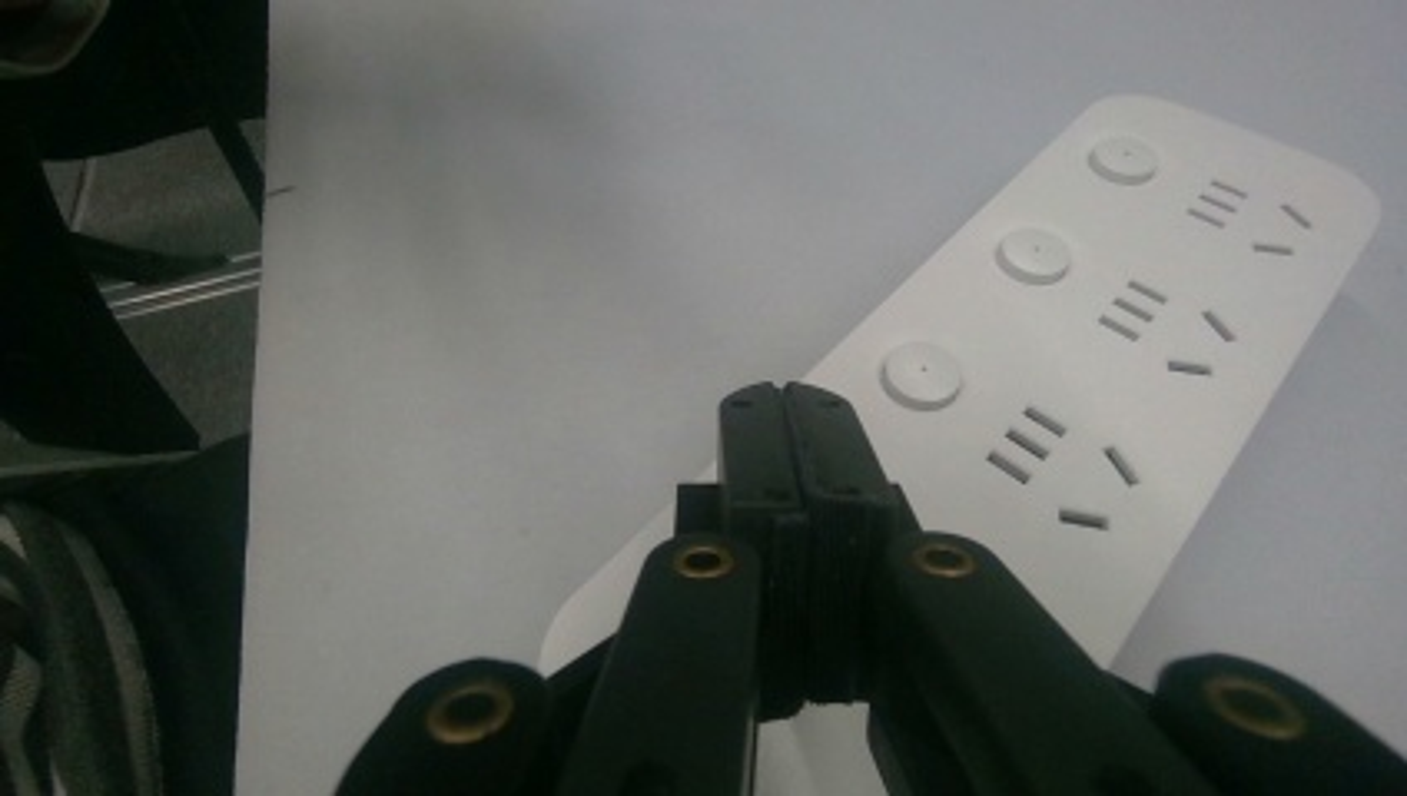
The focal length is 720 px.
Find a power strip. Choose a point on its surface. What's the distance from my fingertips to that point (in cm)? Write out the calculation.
Where the fingertips would meet: pixel (759, 439), depth: about 11.2 cm
Power strip: pixel (1063, 373), depth: about 13.9 cm
Ahead = object depth - fingertip depth = 13.9 - 11.2 = 2.7 cm
Right of the fingertips: about 6.1 cm
Down from the fingertips: about -1.1 cm
Distance = sqrt(ahead^2 + right^2 + down^2) = sqrt(2.7^2 + 6.1^2 + (-1.1)^2) = 6.8 cm
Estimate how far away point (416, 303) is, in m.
0.199
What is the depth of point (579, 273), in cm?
20.4
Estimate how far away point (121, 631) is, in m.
0.203
